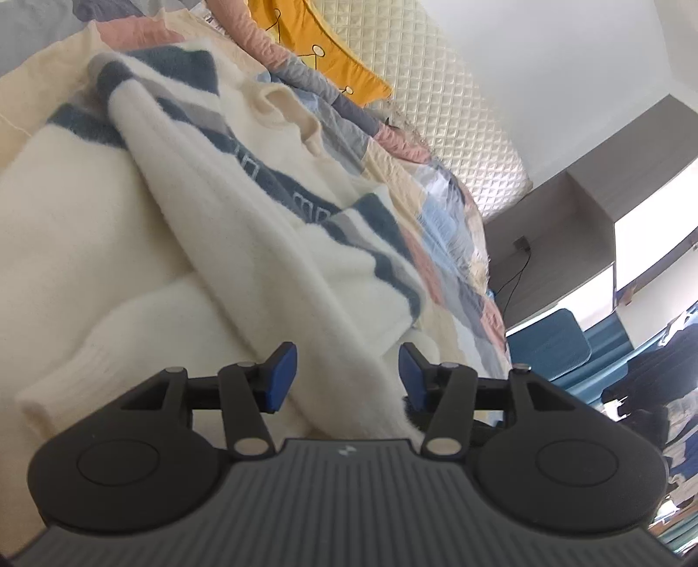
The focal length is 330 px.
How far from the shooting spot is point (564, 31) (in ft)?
3.392

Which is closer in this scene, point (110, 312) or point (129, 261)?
point (110, 312)

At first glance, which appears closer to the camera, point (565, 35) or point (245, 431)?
point (245, 431)

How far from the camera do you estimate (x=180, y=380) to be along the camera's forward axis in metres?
0.085

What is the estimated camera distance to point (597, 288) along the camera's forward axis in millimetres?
1661

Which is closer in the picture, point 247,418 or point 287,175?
point 247,418

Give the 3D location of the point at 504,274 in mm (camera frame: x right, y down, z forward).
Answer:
(975, -8, 1966)

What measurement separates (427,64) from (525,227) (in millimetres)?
1201

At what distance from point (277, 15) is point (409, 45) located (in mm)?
538

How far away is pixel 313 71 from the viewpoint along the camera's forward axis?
0.695 metres

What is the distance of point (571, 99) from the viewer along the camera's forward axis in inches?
51.53

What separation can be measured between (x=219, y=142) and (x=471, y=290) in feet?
2.972

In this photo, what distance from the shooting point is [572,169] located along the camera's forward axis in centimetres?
153.4

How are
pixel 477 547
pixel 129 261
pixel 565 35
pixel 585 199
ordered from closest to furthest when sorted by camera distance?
pixel 477 547 → pixel 129 261 → pixel 565 35 → pixel 585 199

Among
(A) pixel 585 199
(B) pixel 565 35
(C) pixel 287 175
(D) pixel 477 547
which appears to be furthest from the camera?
(A) pixel 585 199

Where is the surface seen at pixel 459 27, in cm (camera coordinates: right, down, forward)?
(46.4, -107.1, 107.3)

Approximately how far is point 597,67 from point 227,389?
2.099 metres

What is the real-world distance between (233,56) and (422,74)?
0.870 metres

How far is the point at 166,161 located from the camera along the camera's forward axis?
17.9cm

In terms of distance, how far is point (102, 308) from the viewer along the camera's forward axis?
12.9 centimetres

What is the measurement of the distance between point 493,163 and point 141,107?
1.606 metres

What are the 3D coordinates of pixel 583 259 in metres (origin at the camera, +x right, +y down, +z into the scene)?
(1.401, -0.102, 1.640)

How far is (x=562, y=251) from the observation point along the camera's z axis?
5.783ft
